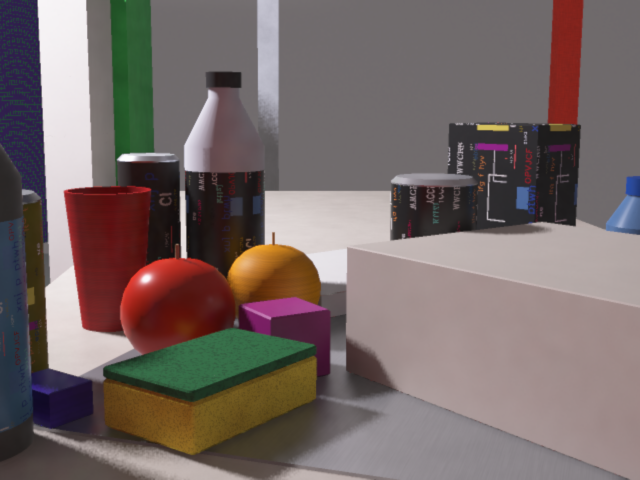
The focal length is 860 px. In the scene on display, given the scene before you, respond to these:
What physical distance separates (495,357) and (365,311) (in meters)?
0.109

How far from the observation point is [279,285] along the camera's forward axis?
0.638m

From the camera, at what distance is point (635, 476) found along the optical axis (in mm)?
407

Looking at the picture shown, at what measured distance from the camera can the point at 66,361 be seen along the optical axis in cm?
60.1

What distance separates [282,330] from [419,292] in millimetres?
92

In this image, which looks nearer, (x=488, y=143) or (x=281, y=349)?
(x=281, y=349)

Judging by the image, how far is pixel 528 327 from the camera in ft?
1.476

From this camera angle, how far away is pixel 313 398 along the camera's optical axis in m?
0.515

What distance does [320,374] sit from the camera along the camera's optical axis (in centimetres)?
56.3

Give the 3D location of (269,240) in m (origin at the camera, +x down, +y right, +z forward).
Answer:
(0.001, -0.067, 1.141)

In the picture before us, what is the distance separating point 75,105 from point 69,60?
0.271 ft

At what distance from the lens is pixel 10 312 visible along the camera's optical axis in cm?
42.6

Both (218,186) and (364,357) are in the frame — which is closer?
(364,357)

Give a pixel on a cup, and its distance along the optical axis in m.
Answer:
[106,248], 0.662 m

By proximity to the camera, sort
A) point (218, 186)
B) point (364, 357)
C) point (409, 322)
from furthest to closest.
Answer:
1. point (218, 186)
2. point (364, 357)
3. point (409, 322)

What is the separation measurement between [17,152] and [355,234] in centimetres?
437.8

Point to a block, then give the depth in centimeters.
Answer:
(60, 398), 47.4 centimeters

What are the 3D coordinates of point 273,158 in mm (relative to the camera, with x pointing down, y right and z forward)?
(-211, -120, 2234)

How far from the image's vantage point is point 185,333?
55.5 cm
